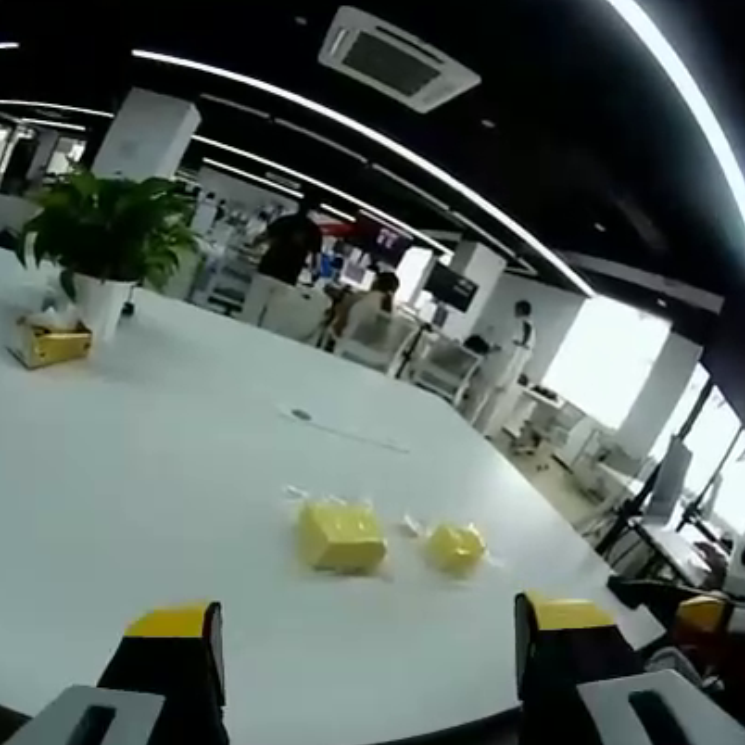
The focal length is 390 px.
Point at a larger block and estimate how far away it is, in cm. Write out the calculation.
Location: (340, 536)
Edge pixels: (295, 532), (384, 540)
Span in pixels = √((384 - 295)² + (540 - 532)²) = 89 px
Physical span ≈ 10.2 cm
Depth = focal length · physical span / span in pixels = 390 · 10.2 / 89 = 44.7 cm
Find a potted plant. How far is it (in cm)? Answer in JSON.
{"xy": [110, 238], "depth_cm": 49.0}
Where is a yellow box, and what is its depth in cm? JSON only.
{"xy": [47, 341], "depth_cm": 43.4}
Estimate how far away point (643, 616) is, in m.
0.603
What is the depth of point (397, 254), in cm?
360.3
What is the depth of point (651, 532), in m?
0.793
